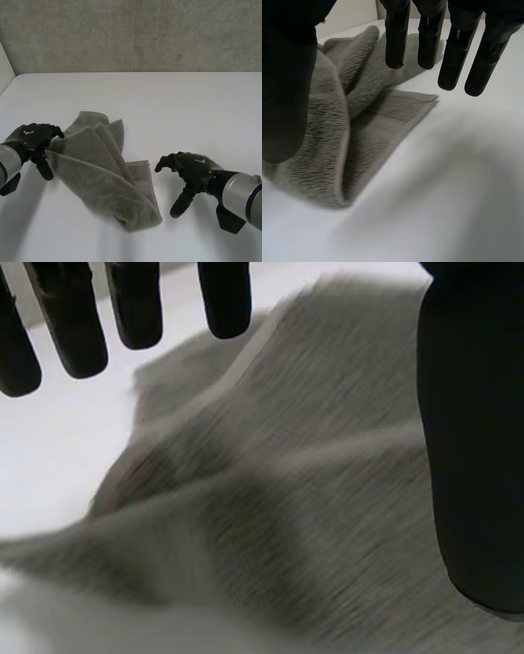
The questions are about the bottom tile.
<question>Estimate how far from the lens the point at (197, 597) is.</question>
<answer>21.8 cm.</answer>
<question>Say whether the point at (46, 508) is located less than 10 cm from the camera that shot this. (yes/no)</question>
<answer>No.</answer>
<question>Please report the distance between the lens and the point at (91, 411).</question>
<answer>39.7 cm.</answer>
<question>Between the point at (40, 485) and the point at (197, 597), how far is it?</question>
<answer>15.9 cm.</answer>
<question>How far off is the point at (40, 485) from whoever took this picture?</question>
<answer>32.6 cm.</answer>
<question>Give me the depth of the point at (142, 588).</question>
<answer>22.8 cm.</answer>
